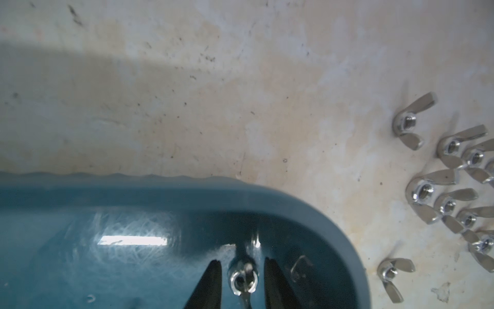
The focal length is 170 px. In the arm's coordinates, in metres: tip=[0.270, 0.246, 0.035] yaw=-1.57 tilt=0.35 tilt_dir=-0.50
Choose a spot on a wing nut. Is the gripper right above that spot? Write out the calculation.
Wing nut: at (243, 280)
Where the gripper would land: (247, 241)
Gap right in the picture ~ -0.003 m
Gap up in the picture ~ -0.020 m
Picture right, in the arm's axes = (cos(yaw), sin(yaw)) = (cos(-1.57), sin(-1.57)) = (0.001, -1.000)
Picture up, in the arm's axes = (-sin(yaw), cos(yaw)) = (1.000, 0.001)
Move = gap right * picture right + gap up * picture up = -0.003 * (0.001, -1.000) + (-0.020) * (1.000, 0.001) = (-0.020, 0.003) m
New position = tip + move = (0.270, 0.246) + (-0.020, 0.003) = (0.250, 0.249) m
Distance to move = sqrt((-0.020)**2 + 0.003**2) = 0.02022 m
Lined up (within 0.02 m)? 0.02022 >= 0.02, so no
